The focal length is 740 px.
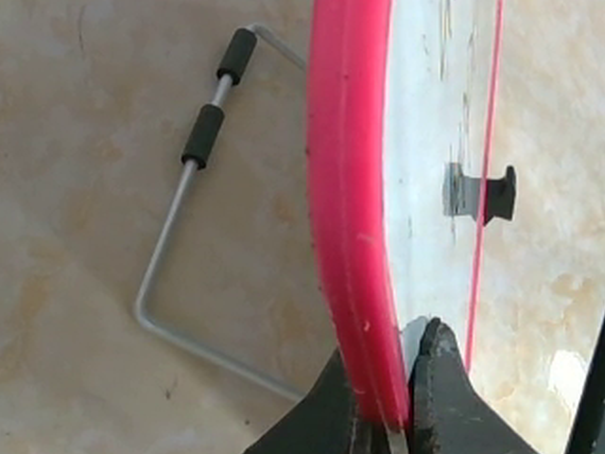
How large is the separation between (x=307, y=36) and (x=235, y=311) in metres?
0.14

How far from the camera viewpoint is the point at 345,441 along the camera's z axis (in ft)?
0.29

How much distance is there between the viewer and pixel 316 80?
0.07m

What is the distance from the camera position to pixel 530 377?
1.282 ft

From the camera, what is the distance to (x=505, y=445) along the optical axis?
8.4 centimetres

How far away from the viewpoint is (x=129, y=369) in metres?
0.25

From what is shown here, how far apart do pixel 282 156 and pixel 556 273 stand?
0.21 meters

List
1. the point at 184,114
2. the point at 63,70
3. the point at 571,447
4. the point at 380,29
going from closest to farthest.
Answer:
the point at 380,29 → the point at 63,70 → the point at 184,114 → the point at 571,447

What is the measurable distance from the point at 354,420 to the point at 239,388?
18.1 centimetres

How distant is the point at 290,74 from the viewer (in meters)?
0.34

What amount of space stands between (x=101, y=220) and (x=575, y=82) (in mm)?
413

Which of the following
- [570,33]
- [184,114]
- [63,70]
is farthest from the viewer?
[570,33]

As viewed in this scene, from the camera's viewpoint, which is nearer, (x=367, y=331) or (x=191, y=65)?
(x=367, y=331)

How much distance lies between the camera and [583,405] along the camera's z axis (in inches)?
16.56

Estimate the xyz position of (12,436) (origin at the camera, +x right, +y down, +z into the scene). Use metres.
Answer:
(-0.082, 0.060, 0.218)

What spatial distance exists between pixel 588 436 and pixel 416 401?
0.35 meters

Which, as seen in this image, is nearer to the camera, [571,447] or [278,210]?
[278,210]

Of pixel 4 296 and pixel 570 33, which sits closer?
pixel 4 296

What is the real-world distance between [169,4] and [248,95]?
0.05m

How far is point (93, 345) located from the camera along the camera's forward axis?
242 mm

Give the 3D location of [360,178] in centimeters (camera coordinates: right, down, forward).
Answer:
(0.6, -0.5, 7.4)

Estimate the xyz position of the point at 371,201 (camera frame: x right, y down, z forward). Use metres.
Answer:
(0.007, -0.003, 0.075)

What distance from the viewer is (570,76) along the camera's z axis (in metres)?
0.54
